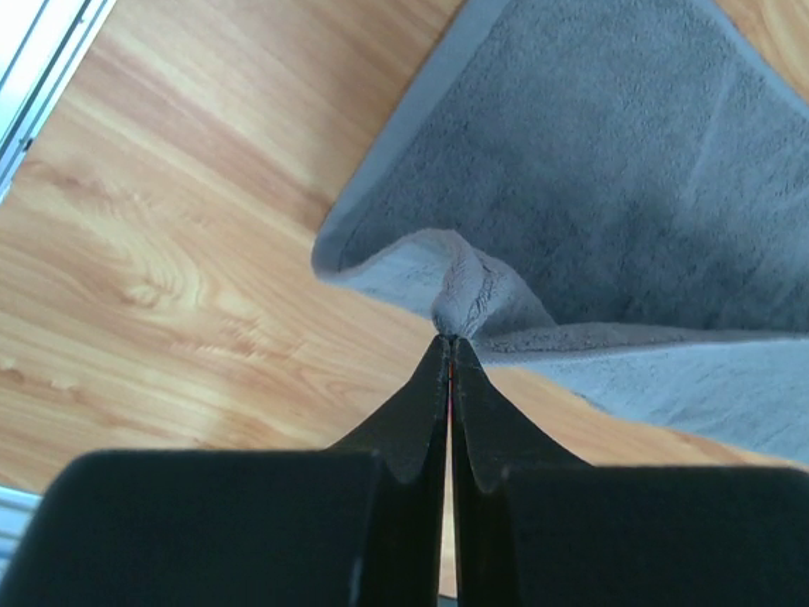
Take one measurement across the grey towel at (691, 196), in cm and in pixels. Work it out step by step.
True span ≈ 21.8 cm
Endpoints: (588, 398), (762, 60)
Span in pixels = √((762 - 588)² + (398 - 60)²) = 380 px
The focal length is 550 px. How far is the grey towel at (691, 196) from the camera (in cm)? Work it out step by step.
Distance = focal length · true span / span in pixels = 550 · 21.8 / 380 = 31.6 cm
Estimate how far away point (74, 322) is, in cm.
26.7
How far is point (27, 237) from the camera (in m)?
0.239
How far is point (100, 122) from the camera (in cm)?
21.8
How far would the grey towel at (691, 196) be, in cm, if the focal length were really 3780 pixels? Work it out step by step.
Distance = focal length · true span / span in pixels = 3780 · 21.8 / 380 = 216.9 cm
